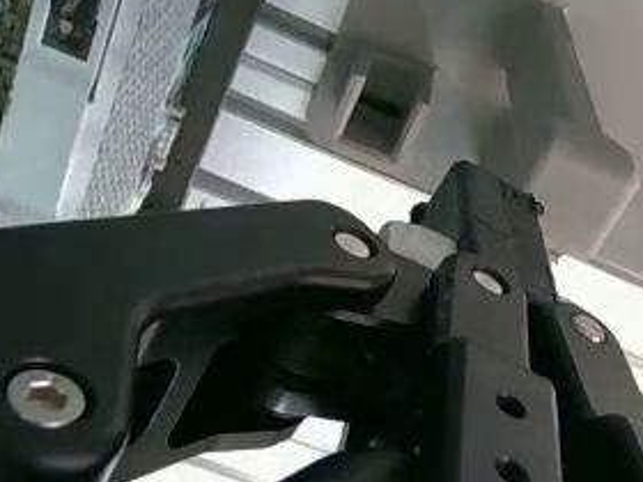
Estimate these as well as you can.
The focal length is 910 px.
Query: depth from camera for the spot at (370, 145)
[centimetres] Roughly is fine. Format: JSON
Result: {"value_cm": 34}
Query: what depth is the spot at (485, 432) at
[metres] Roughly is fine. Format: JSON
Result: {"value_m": 0.08}
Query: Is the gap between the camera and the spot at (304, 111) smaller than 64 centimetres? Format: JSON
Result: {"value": true}
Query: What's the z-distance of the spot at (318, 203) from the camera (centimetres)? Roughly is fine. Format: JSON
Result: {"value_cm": 12}
